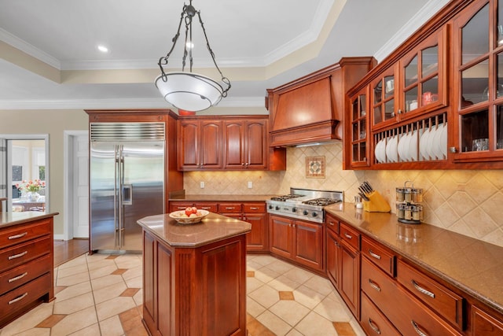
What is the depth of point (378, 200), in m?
2.266
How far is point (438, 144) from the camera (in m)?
1.320
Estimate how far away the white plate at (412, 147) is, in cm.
154.4
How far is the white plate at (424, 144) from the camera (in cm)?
144.8
